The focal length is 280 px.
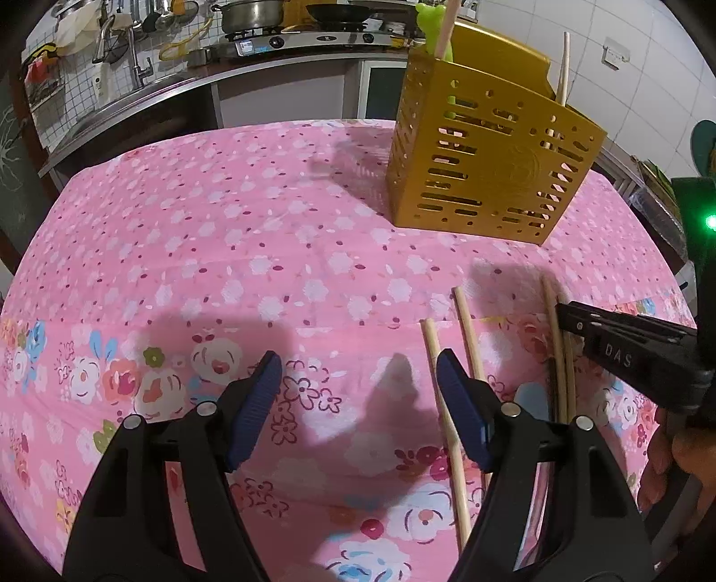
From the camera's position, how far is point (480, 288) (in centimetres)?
18.1

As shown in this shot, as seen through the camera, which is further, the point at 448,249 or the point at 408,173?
the point at 448,249

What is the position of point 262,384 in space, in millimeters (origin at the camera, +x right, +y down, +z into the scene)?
(-33, 35, 89)

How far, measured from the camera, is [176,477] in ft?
0.30

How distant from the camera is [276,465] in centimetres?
10.9

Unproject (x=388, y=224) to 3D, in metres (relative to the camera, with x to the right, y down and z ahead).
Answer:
(0.024, -0.047, 0.210)

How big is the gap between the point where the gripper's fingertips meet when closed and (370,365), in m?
0.02

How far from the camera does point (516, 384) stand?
14.2 centimetres

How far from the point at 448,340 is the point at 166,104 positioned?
999 mm

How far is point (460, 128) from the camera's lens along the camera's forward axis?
0.14m

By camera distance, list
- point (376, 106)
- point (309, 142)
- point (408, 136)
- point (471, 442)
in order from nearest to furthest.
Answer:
1. point (471, 442)
2. point (408, 136)
3. point (309, 142)
4. point (376, 106)

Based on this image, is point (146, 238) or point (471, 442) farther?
point (146, 238)

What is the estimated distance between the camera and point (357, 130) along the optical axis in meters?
0.30

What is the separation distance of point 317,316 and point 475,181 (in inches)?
5.55

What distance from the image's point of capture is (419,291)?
175 mm

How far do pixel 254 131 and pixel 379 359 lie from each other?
302 millimetres

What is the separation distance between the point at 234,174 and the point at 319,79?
3.088 feet

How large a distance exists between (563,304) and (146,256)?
0.32 metres

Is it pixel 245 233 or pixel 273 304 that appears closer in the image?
pixel 273 304

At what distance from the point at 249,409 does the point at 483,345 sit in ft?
0.45

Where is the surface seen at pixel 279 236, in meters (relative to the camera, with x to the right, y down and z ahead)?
(-0.055, -0.035, 0.189)

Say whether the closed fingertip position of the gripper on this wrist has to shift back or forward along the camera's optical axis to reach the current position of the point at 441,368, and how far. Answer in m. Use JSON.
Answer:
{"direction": "back", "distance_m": 0.022}

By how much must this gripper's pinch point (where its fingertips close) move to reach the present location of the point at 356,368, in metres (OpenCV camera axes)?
(0.000, 0.009, 0.012)

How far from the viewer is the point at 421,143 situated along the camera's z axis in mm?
153

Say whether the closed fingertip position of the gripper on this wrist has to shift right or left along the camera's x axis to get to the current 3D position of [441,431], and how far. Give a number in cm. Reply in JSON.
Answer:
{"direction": "right", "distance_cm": 4.4}

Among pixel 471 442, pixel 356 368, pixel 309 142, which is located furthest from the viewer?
pixel 309 142

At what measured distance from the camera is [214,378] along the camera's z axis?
0.422 ft
